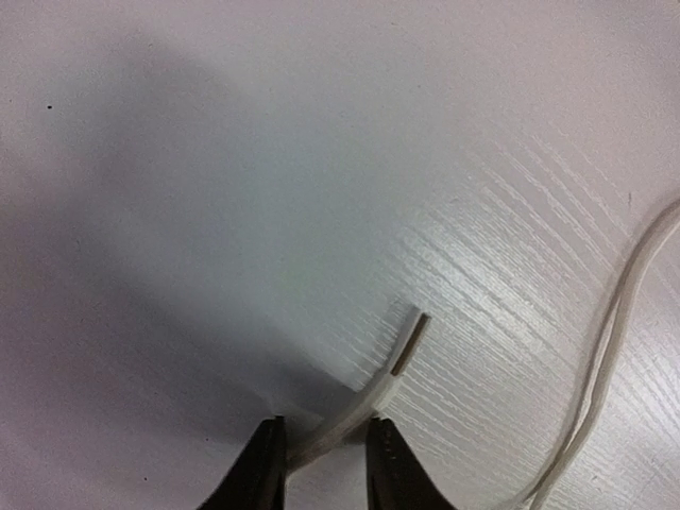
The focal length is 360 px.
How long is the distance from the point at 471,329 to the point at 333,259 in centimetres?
4.2

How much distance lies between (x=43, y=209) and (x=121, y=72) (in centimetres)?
4.7

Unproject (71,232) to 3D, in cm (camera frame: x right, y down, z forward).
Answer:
(-7.4, -0.5, 8.5)

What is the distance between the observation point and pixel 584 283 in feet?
0.299

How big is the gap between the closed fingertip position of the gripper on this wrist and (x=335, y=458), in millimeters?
10

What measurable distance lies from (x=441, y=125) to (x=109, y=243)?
9.3cm

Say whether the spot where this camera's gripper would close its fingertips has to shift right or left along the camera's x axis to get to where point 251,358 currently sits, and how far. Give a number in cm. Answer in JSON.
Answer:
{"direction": "left", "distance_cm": 2.1}

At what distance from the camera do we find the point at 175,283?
0.088m

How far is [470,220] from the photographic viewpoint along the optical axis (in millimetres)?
88

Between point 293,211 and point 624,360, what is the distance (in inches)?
4.85

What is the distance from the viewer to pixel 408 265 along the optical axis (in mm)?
89

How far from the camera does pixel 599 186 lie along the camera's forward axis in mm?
88

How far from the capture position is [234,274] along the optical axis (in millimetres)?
88

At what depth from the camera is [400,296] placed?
0.090 m

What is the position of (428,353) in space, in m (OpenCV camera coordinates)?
(0.026, 0.028, 0.091)

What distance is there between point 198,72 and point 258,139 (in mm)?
25

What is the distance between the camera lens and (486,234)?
0.088 metres

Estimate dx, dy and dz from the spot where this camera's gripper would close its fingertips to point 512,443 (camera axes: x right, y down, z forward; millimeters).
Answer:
(59, 12, 2)

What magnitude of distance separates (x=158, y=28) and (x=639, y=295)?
0.566 ft

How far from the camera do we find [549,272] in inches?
3.55

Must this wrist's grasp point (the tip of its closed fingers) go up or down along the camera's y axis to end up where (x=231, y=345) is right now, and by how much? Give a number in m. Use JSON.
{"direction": "up", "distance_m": 0.026}

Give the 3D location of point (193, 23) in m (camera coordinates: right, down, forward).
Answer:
(-0.037, -0.061, 0.080)
